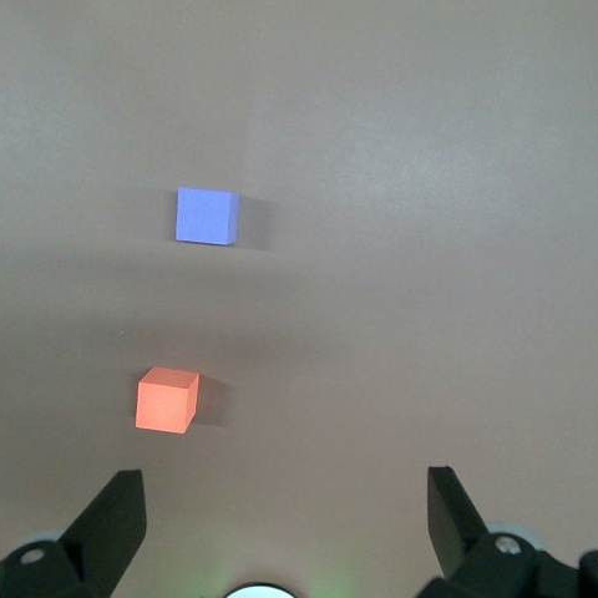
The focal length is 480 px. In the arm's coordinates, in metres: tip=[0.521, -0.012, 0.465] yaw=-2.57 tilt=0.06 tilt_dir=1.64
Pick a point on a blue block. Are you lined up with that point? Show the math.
Blue block: pixel (206, 212)
Where the gripper would land: (317, 284)
Offset right in the picture ≈ -0.127 m
Offset up in the picture ≈ 0.093 m
Picture right, in the arm's axes = (cos(yaw), sin(yaw)) = (cos(-2.57), sin(-2.57)) = (-0.841, -0.541)
Picture up, in the arm's axes = (-sin(yaw), cos(yaw)) = (0.541, -0.841)
Move = offset right · picture right + offset up · picture up = -0.127 · (-0.841, -0.541) + 0.093 · (0.541, -0.841) = (0.157, -0.010) m
New position = tip + move = (0.521, -0.012) + (0.157, -0.010) = (0.678, -0.022) m
Distance to move = √(0.157² + (-0.010)²) = 0.157 m
Lined up (within 0.02 m)? 0.157 ≥ 0.02, so no
